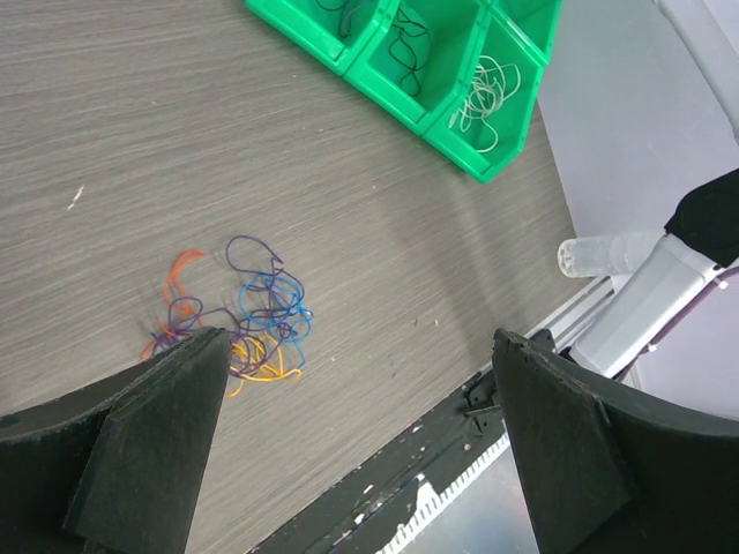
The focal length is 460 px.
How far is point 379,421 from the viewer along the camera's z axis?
542 mm

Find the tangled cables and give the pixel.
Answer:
[236,320]

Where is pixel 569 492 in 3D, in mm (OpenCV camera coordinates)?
(41, 44, 93)

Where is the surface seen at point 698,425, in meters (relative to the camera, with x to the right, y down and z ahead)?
(0.049, 0.022, 0.067)

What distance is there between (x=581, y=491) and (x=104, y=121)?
1.479 ft

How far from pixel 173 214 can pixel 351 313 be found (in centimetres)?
21.7

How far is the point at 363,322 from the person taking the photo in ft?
1.757

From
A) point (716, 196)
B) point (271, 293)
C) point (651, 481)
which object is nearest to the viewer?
point (651, 481)

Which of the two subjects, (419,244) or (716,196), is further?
(419,244)

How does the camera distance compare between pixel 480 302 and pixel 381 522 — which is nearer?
pixel 381 522

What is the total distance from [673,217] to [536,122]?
1.260 ft

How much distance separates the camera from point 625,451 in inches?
2.90

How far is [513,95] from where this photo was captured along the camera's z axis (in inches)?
24.72

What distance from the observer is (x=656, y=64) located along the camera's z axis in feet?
2.067

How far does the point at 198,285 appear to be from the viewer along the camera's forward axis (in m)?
0.434

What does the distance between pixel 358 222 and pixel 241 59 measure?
212 mm

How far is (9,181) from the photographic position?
14.07 inches

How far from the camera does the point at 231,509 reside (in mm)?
442
